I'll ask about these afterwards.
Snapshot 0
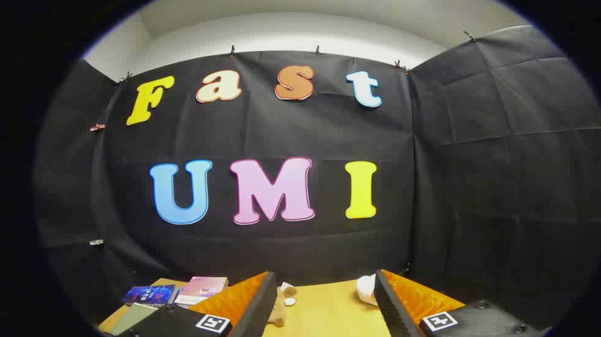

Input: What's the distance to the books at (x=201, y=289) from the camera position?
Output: approx. 53.0 cm
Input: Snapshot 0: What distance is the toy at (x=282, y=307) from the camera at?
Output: approx. 49.9 cm
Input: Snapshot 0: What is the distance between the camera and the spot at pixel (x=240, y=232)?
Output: approx. 82.9 cm
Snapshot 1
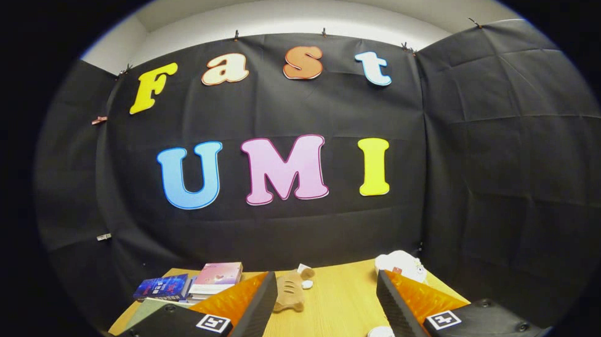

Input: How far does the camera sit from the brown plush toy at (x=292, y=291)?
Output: approx. 50.1 cm
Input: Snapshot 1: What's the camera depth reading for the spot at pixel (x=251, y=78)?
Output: approx. 87.9 cm
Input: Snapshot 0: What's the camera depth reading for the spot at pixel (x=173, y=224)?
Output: approx. 79.9 cm
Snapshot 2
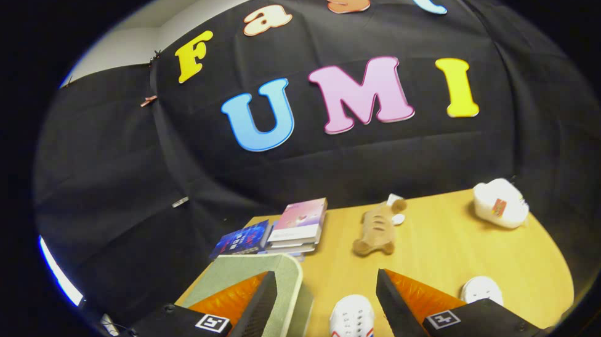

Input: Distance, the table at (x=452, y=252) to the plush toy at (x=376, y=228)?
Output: approx. 23.2 cm
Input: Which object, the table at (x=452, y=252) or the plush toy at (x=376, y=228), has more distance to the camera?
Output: the plush toy
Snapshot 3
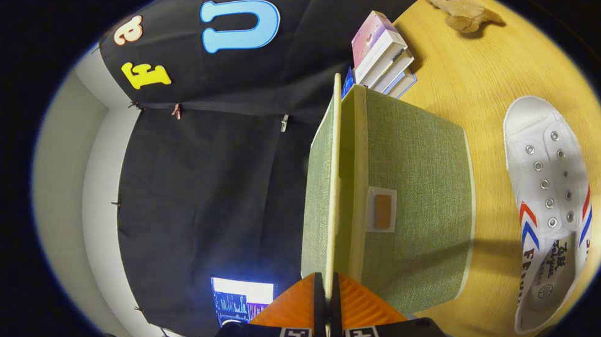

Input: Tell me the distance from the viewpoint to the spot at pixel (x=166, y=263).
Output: approx. 84.3 cm
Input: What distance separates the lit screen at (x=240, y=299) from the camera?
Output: approx. 79.2 cm
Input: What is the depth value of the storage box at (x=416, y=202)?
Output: approx. 15.9 cm
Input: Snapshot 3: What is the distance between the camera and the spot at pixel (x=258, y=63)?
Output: approx. 78.1 cm
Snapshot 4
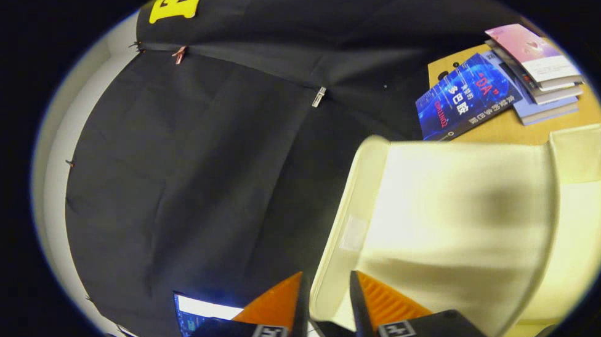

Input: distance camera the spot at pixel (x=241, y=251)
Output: approx. 62.1 cm
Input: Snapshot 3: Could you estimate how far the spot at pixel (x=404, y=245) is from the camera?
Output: approx. 14.6 cm
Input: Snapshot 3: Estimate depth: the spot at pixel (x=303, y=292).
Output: approx. 9.9 cm
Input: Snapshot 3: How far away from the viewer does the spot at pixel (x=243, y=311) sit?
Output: approx. 77.1 cm
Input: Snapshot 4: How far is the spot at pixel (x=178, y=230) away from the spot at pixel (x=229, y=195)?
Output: approx. 23.6 cm
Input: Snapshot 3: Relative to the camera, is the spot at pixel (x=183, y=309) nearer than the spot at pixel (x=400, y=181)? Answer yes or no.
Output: no
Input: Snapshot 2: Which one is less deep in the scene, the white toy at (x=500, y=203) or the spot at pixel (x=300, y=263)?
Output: the white toy at (x=500, y=203)
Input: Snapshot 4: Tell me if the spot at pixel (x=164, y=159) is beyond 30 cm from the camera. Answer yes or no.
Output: yes
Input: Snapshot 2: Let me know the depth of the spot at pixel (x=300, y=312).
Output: approx. 29.7 cm
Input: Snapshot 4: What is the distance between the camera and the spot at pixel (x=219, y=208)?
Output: approx. 62.9 cm
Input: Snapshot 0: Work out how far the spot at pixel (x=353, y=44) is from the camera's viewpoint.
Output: approx. 115.5 cm
